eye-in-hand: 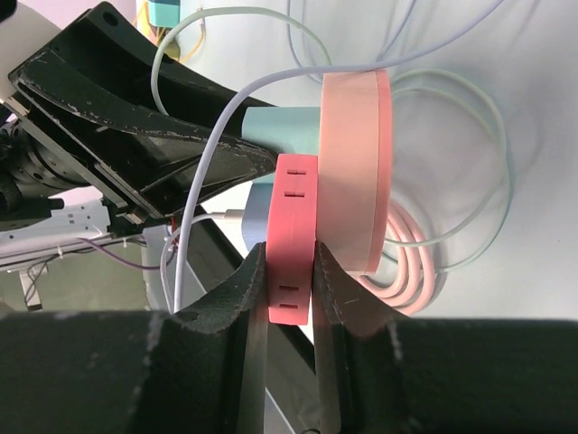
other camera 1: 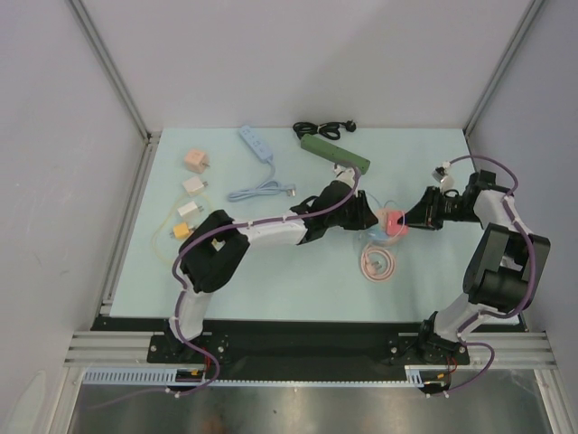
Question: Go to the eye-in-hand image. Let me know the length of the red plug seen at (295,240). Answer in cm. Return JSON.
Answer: {"estimate_cm": 7.2}

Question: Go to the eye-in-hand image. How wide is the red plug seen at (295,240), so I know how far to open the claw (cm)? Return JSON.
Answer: {"estimate_cm": 1.8}

